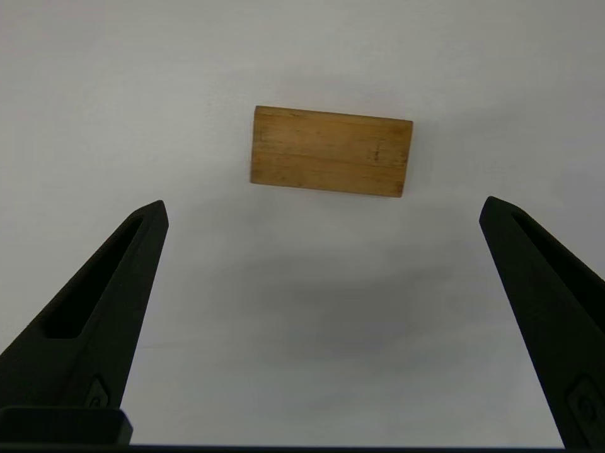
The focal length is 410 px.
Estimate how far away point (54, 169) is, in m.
0.189
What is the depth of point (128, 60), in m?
0.180
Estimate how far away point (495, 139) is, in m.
0.187
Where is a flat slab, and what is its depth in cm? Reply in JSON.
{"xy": [331, 151], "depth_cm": 17.4}
